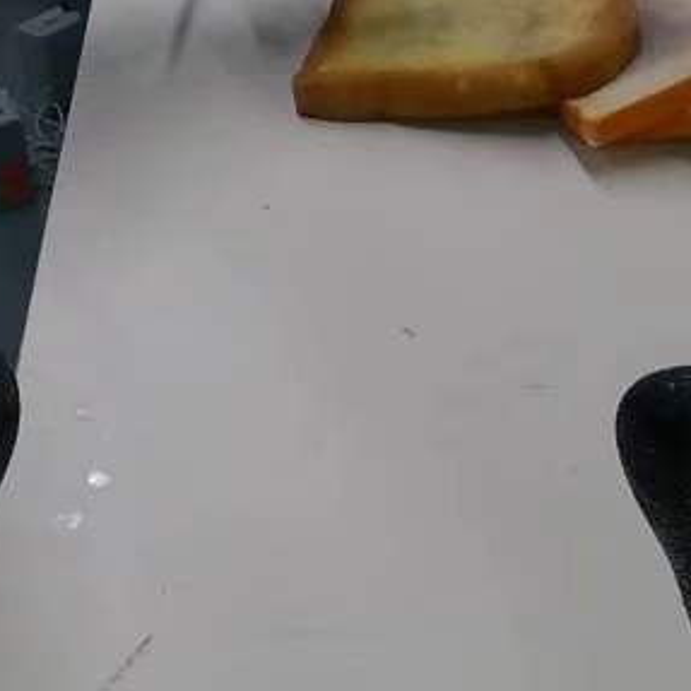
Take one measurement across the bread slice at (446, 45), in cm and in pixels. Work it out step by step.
Physical size ≈ 13.5 cm
Opposite edges: (312, 52), (636, 37)
Size in pixels = sqrt((636 - 312)^2 + (52 - 37)^2) = 324 px
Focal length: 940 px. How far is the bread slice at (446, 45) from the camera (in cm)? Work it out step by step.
Distance = focal length * physical size / size in pixels = 940 * 13.5 / 324 = 39.2 cm
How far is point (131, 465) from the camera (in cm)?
27.4
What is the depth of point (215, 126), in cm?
40.7
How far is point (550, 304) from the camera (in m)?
0.321
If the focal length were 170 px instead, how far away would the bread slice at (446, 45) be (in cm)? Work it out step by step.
Distance = focal length * physical size / size in pixels = 170 * 13.5 / 324 = 7.1 cm
